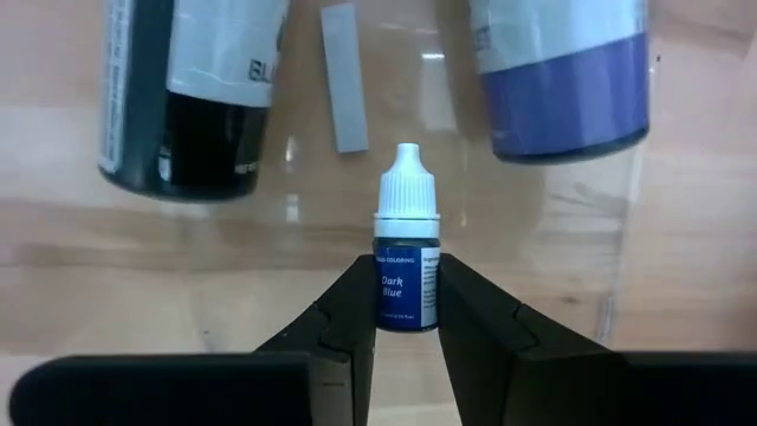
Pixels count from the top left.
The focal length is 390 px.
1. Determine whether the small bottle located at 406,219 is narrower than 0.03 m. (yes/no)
Yes.
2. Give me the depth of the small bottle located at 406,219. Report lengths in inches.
3.8 in.
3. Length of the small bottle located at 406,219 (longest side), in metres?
0.048 m.
